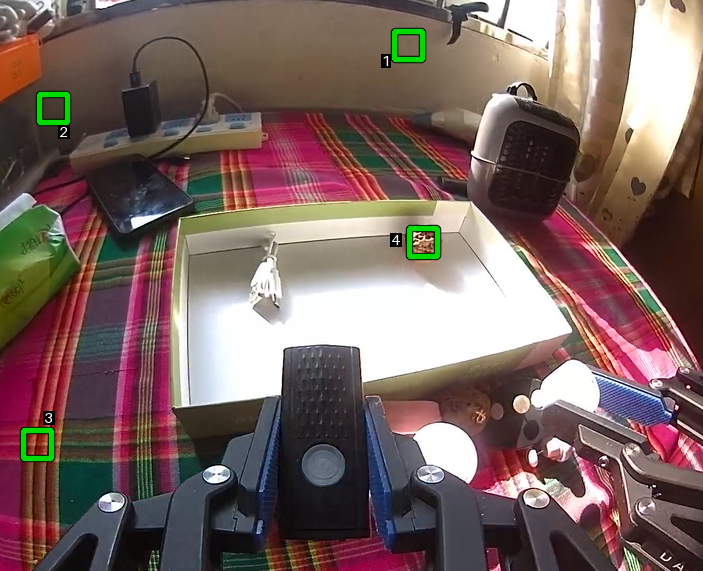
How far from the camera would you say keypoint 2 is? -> about 348 mm
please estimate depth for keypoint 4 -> about 261 mm
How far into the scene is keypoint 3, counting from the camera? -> about 126 mm
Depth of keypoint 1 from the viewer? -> about 488 mm
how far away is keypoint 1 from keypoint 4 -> about 438 mm
